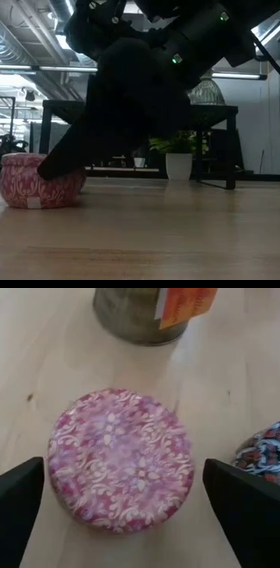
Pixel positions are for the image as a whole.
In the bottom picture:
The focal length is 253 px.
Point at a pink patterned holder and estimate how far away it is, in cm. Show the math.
Pixel: (120, 456)
Edges: (49, 439), (192, 483)
Size in the image = sqrt((192 - 49)^2 + (483 - 439)^2) = 150 px
Physical size: about 6.0 cm
Depth = focal length * physical size / size in the image = 253 * 6.0 / 150 = 10.1 cm
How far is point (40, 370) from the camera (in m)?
0.16
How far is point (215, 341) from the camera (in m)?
0.20
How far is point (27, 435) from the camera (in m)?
0.14
